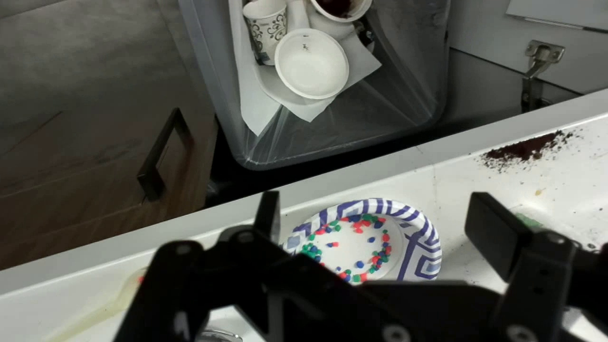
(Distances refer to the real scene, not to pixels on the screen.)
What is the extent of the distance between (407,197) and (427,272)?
2.67 inches

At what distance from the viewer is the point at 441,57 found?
0.579 meters

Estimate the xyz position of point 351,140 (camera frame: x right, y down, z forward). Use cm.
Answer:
(8.2, -5.8, 63.3)

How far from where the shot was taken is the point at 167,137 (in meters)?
0.462

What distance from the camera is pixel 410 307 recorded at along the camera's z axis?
3.43 inches

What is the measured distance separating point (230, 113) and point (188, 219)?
28.9 cm

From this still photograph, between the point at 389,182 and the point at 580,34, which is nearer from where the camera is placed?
the point at 389,182

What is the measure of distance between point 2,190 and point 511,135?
2.259 feet

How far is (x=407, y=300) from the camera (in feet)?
0.293

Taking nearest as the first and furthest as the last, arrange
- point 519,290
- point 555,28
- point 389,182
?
1. point 519,290
2. point 389,182
3. point 555,28

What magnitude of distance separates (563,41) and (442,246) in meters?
0.295

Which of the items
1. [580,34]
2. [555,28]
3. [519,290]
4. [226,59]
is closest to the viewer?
[519,290]

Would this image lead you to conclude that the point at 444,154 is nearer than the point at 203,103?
Yes

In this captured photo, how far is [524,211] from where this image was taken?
32.9cm

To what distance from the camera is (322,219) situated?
260 millimetres

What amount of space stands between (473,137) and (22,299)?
0.418m

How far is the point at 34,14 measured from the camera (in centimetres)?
91.7

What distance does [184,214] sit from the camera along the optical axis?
0.326 m

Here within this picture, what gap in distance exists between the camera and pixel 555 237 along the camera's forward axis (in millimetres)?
115

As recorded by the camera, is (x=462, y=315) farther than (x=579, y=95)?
No

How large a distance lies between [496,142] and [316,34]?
0.507 m

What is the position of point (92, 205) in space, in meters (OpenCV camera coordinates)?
(-0.253, 0.039, 0.412)

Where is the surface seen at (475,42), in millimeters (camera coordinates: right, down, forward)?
(273, -210, 563)
